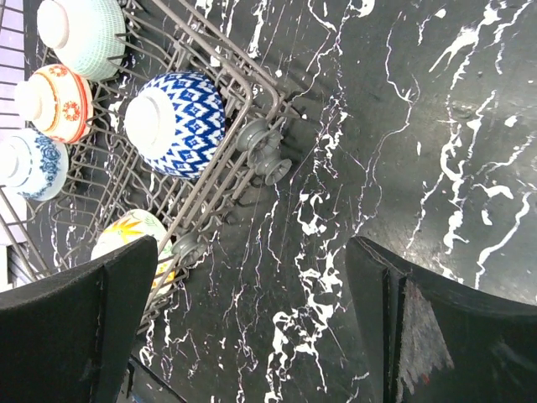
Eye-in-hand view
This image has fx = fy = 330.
I need the distance from the fingertips to the red-orange bowl @ (54, 100). Report lengths in cm. Tell me briefly.
It measures 41.6 cm.
Am I to the right of the rack @ (226, 67), meaning I should slide left?
Yes
Looking at this photo, what's the depth of the rack @ (226, 67) (cm)? Tell me briefly.
It's 22.6 cm away.
